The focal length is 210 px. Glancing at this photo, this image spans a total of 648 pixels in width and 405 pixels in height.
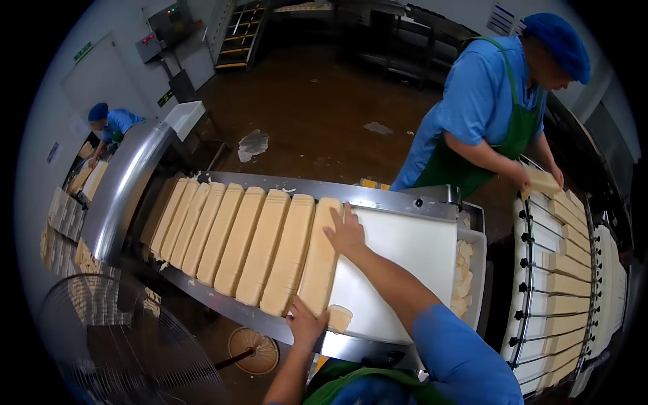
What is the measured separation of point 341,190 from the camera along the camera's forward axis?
71.0 cm

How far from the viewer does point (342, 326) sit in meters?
0.53

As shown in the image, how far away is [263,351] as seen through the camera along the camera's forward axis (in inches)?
48.57

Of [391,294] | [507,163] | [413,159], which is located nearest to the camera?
[391,294]

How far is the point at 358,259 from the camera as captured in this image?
485 millimetres

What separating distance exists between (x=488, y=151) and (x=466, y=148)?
8.0 centimetres

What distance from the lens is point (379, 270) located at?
1.409 ft

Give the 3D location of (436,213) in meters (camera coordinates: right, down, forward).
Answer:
(0.353, 0.009, 0.629)

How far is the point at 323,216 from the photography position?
606mm

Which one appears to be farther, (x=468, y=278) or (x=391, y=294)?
(x=468, y=278)

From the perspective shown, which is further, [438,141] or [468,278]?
[468,278]

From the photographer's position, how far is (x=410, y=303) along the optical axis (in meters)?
0.33

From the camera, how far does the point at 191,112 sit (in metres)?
1.37

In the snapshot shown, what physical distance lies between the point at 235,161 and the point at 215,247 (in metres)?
1.64

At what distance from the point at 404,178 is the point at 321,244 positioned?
0.59 meters

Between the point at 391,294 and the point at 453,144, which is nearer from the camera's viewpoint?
the point at 391,294

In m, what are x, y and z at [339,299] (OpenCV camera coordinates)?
(0.027, 0.262, 0.573)

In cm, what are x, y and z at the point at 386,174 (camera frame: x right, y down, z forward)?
(51.1, -34.2, 185.0)

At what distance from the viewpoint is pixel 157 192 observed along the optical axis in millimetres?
796

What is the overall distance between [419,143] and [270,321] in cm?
84.7

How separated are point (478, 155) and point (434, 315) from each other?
45.0cm

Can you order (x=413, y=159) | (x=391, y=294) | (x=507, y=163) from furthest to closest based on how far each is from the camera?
(x=413, y=159) → (x=507, y=163) → (x=391, y=294)

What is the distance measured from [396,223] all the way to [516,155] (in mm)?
494
